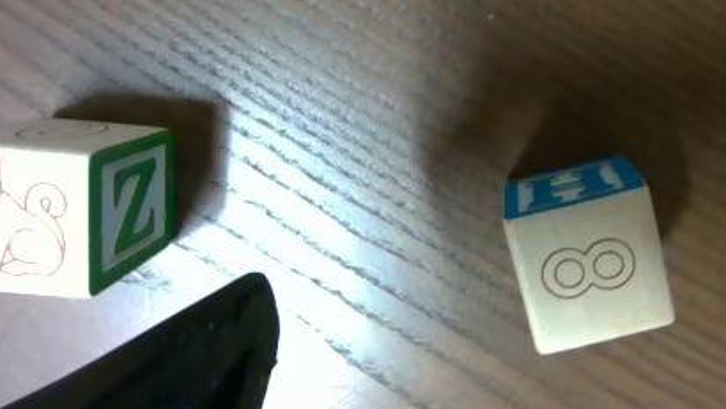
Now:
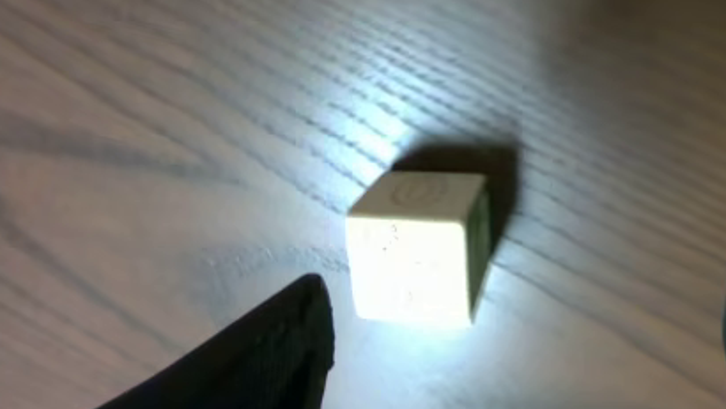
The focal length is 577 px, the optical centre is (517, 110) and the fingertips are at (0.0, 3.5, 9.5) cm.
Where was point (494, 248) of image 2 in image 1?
[178, 225]
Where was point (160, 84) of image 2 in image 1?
out of view
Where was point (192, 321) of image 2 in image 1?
out of view
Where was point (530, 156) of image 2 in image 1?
[230, 113]
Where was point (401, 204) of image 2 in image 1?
[25, 137]
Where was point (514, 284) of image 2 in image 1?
[198, 270]
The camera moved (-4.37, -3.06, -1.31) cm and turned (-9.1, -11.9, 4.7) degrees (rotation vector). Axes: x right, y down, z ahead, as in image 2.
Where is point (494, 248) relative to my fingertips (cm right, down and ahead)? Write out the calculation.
Same point in image 1: (178, 225)
Lens distortion: small
Corrected for the turn = (178, 225) rotated by (9.1, 11.9, -4.7) degrees = (334, 145)
Shift in x = 334 − 494 = -160 px
Pixels from centre = 334 − 517 = -183 px
Depth = (focal length × move right − pixels from centre × move ahead) ÷ shift = (577 × (-4.37) − (-183) × (-1.31)) ÷ (-160) = (-2521.49 − 239.73) ÷ (-160) = -2761.22 ÷ (-160) = 17.3 cm
Right of the camera = (x − centre x) × depth ÷ focal length = (494 − 517) × 17.3 ÷ 577 = -0.7 cm
Down from the camera = (y − centre y) × depth ÷ focal length = (248 − 110) × 17.3 ÷ 577 = 4.1 cm
From the fingertips = (right, down, depth) − fingertips = (-0.7, 4.1, 17.3) − (0.0, 3.5, 9.5) = (-0.7, 0.6, 7.8) cm
Between the fingers? no
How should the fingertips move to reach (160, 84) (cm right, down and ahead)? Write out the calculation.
Same point in image 1: out of view, so can't triangulate
Estimated depth ≈ 17.0 cm
Right of the camera = (x − centre x) × depth ÷ focal length = (160 − 517) × 17.0 ÷ 577 = -10.5 cm
Down from the camera = (y − centre y) × depth ÷ focal length = (84 − 110) × 17.0 ÷ 577 = -0.8 cm
From the fingertips = (right, down, depth) − fingertips = (-10.5, -0.8, 17.0) − (0.0, 3.5, 9.5) = (-10.5, -4.3, 7.5) cm
Between the fingers? no
